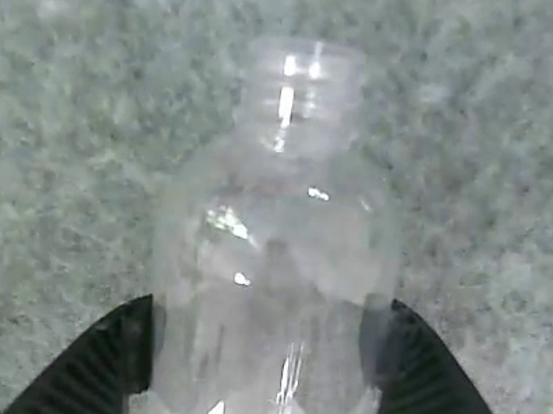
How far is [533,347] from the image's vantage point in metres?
0.136

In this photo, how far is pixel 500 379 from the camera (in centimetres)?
13.9

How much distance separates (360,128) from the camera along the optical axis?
113 mm

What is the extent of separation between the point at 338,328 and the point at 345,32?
5.6 centimetres

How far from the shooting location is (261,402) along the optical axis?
127 mm

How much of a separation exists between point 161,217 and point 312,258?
0.102ft

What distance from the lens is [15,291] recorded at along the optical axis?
0.132 m

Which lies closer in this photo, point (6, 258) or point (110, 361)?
point (110, 361)

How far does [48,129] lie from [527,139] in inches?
3.53

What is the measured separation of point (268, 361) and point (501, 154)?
0.060 meters

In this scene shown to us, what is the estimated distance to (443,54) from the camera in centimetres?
11.0

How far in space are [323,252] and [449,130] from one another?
0.033 m

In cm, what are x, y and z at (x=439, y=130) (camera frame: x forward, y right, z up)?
(11.6, 3.0, 1.4)

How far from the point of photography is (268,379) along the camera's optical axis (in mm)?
125

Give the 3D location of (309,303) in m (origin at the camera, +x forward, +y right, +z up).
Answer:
(0.121, 0.006, -0.019)

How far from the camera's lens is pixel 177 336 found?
122 mm

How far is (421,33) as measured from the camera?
0.356 ft

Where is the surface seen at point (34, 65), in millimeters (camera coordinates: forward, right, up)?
(112, -44, 26)

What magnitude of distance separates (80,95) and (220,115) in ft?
0.086
